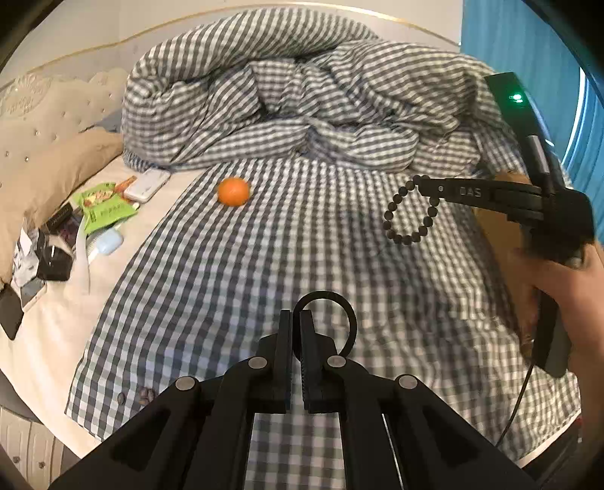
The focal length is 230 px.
Which is nearer to the camera, would you say: the bunched checked duvet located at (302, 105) or the pale blue bottle?
pale blue bottle
width of the orange (centimeters)? Digits only.
5.6
Could you work out the distance between the bunched checked duvet and the pale blue bottle located at (107, 241) (centimeters)? Digits only.
46.2
